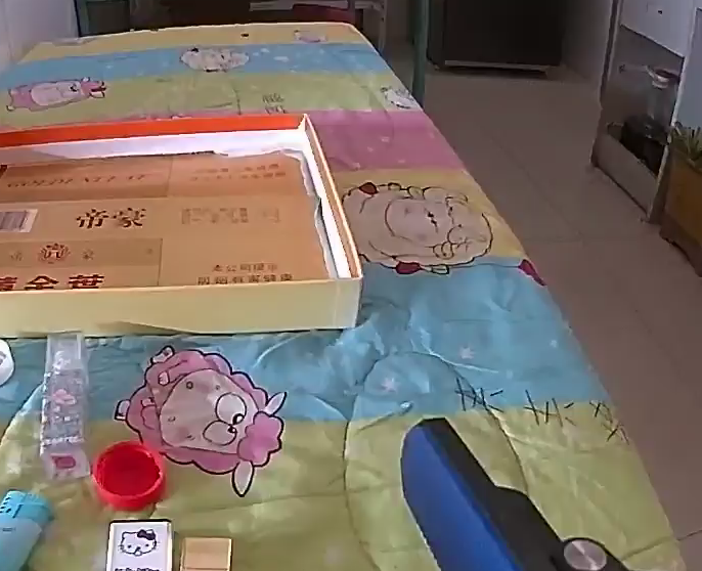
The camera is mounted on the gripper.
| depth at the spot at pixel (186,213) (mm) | 416 |
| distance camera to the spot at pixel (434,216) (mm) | 453 |
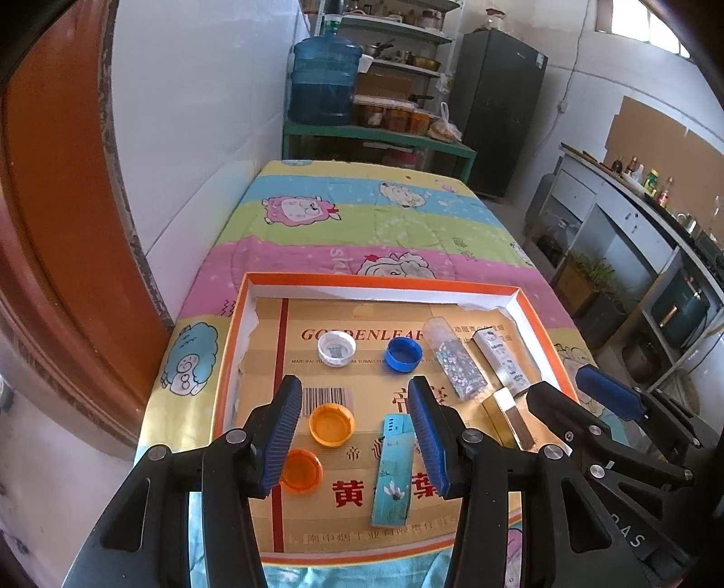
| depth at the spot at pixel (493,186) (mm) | 2017 |
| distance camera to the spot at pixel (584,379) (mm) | 133 |
